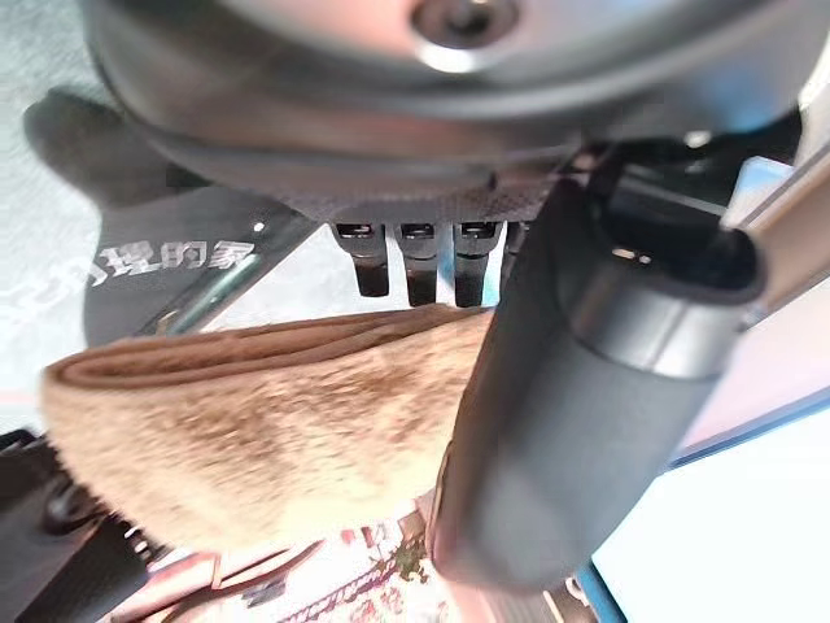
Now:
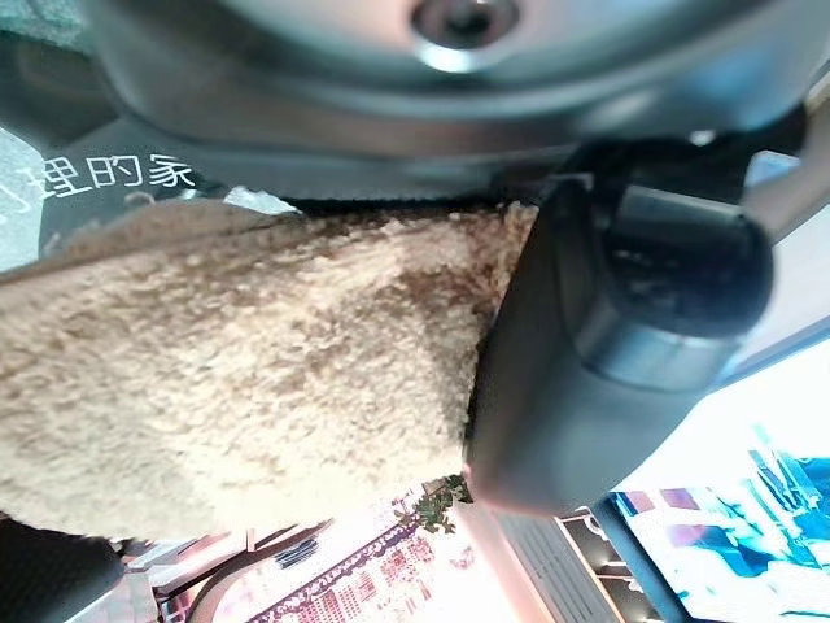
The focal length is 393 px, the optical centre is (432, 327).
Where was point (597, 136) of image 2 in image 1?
on the gripper
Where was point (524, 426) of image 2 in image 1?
on the gripper
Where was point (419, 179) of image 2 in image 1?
on the gripper
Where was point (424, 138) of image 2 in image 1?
on the gripper
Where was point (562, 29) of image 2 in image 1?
on the gripper
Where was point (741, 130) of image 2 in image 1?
on the gripper
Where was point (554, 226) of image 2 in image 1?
on the gripper
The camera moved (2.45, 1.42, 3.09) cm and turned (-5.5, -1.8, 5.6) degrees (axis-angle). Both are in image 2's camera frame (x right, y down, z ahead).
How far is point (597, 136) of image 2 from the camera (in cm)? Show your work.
Match in image 1: it moves with the camera, so can't triangulate
Depth: about 5.5 cm
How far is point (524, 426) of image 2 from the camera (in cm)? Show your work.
Match in image 1: it moves with the camera, so can't triangulate
Depth: about 7.2 cm
